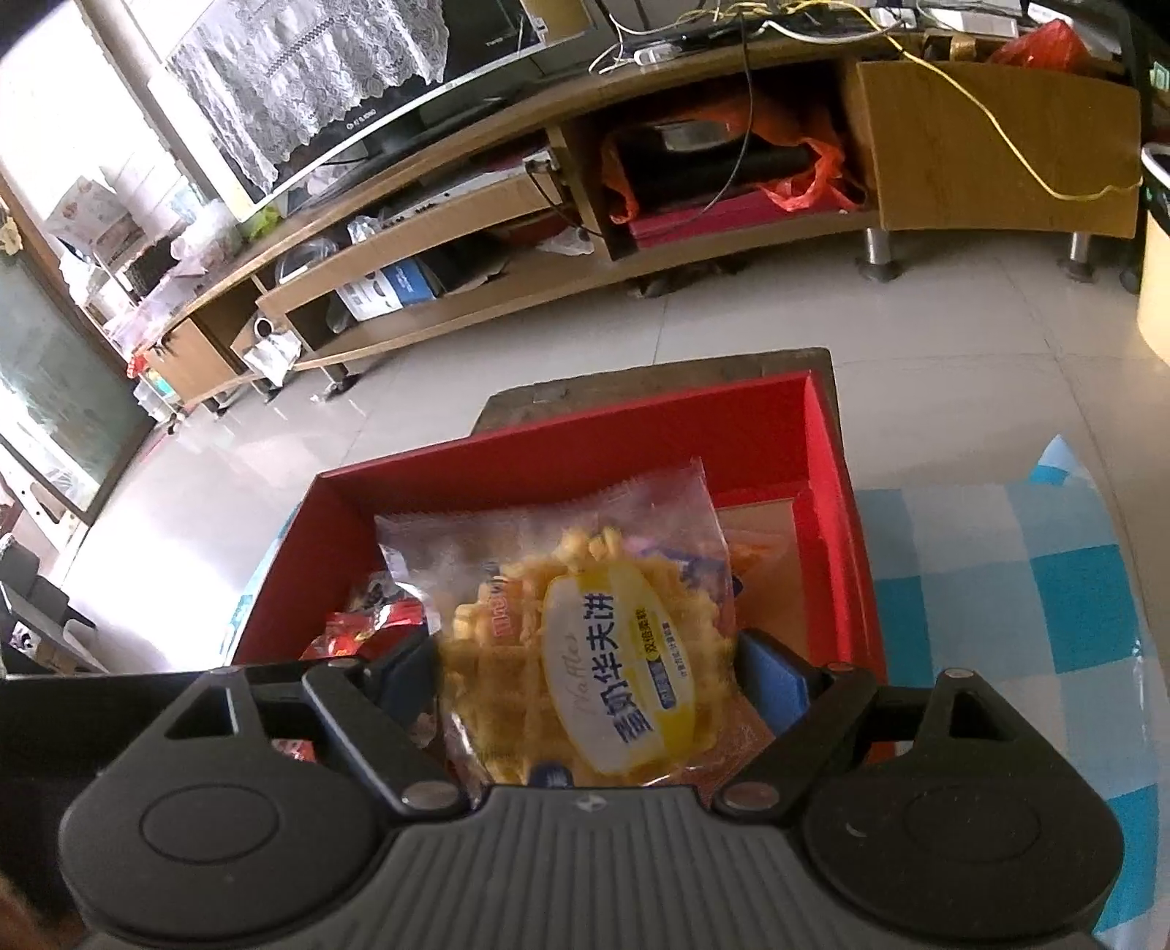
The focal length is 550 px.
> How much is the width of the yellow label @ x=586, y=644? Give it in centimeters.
3.1 centimeters.
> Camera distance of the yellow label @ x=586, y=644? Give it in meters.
0.120 meters.
